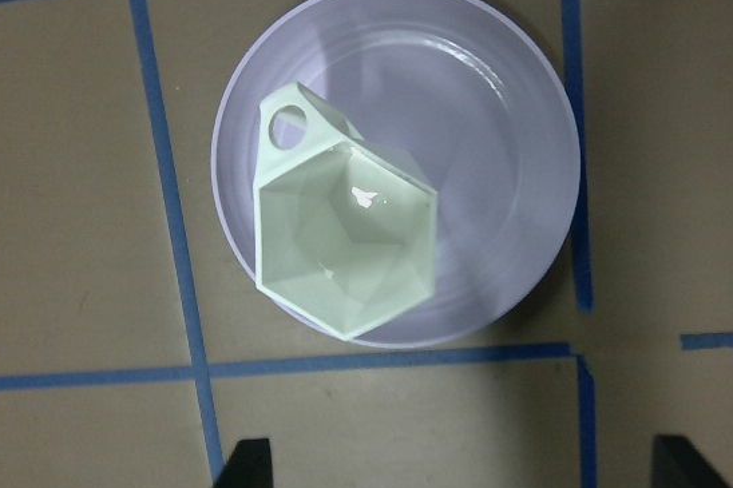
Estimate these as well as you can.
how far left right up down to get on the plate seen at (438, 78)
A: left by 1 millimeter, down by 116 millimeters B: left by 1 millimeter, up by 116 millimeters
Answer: B
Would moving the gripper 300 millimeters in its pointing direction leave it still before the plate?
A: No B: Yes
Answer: A
